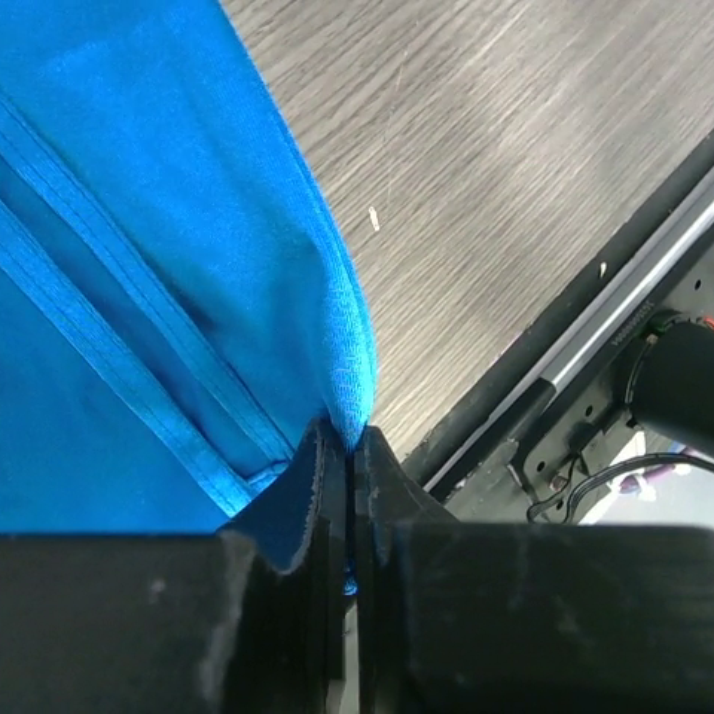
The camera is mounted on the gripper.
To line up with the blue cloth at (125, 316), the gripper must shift left.
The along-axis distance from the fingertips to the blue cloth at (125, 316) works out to 0.031 m.
